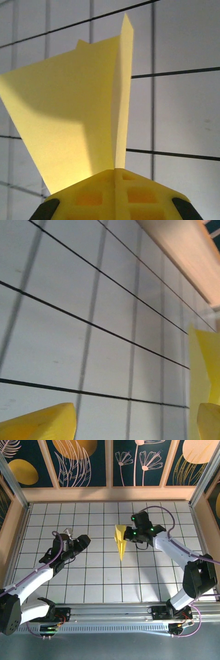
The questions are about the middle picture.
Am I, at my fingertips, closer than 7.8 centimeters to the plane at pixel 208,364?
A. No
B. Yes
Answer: A
